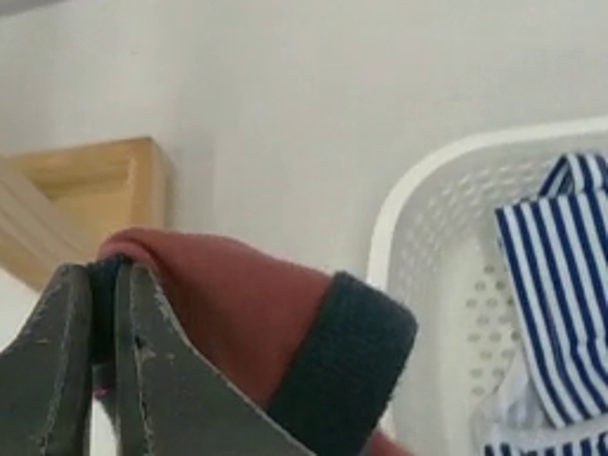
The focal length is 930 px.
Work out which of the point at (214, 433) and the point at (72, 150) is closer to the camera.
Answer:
the point at (214, 433)
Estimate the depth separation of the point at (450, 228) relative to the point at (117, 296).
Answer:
18.4 inches
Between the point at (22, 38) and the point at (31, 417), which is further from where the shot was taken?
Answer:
the point at (22, 38)
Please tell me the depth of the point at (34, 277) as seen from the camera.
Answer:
19.8 inches
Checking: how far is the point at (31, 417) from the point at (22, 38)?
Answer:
29.9 inches
